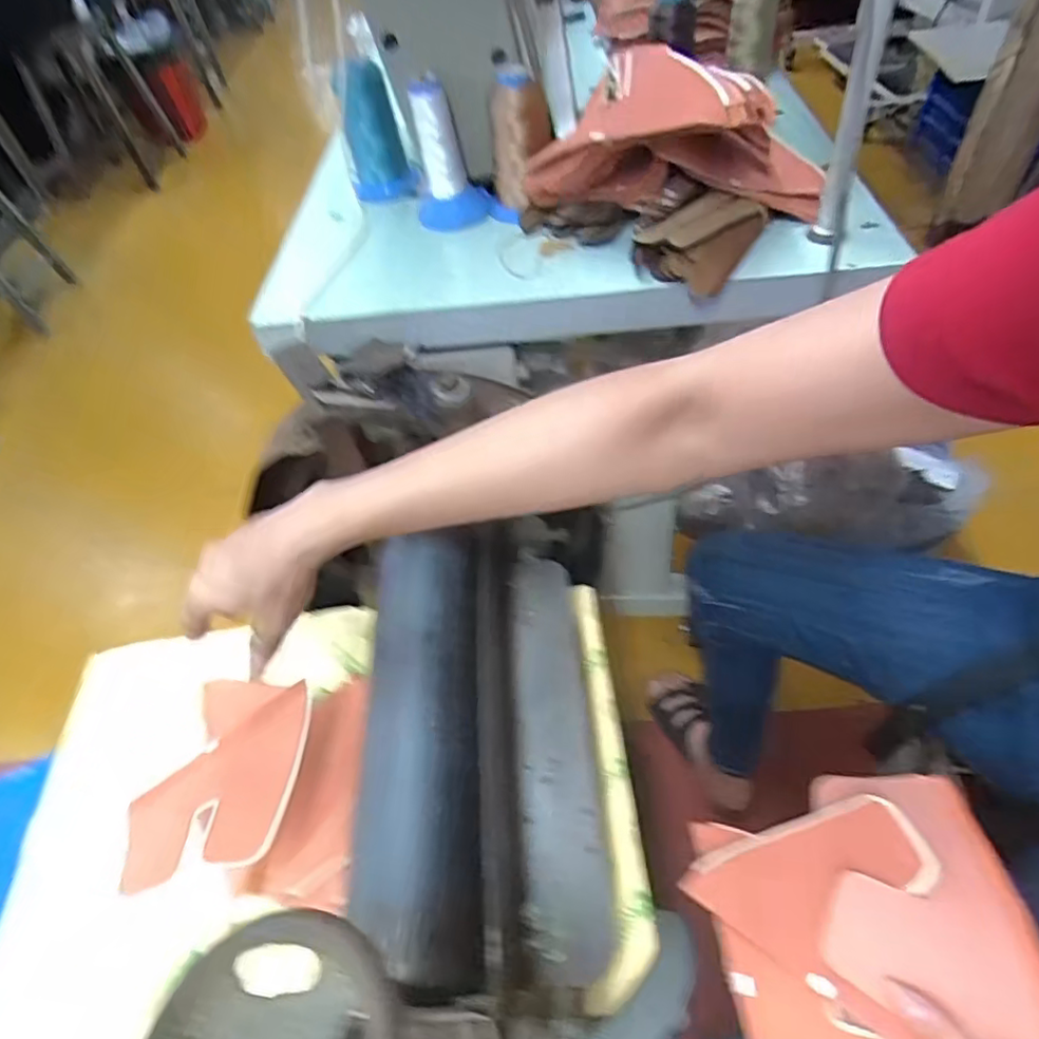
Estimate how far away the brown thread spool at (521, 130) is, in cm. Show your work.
Edges: (511, 63), (520, 216)
Real span ≈ 14.1 cm
Span in pixels = sqrt((520 - 511)^2 + (216 - 63)^2) = 153 px
Focal length ≈ 650 px
Distance from the camera = focal length * real span / span in pixels = 650 * 14.1 / 153 = 59.9 cm
